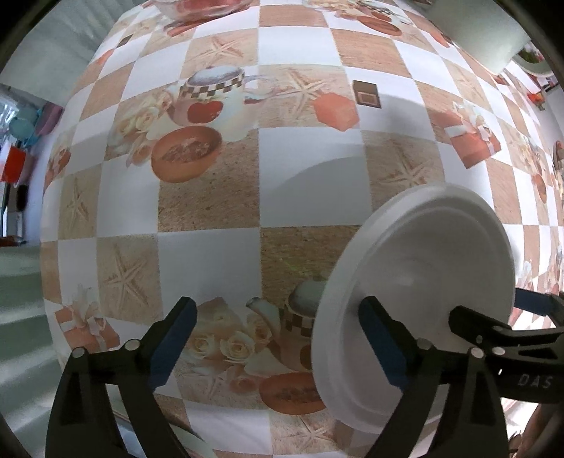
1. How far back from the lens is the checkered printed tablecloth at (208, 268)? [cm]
~12.1 cm
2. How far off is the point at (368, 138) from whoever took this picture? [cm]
~12.0 cm
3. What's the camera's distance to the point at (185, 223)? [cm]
~12.2 cm
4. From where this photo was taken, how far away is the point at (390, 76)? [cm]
~12.0 cm
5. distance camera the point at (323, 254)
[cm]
~11.9 cm
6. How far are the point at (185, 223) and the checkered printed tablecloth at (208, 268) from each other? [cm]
~3.0 cm
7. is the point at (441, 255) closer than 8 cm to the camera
no
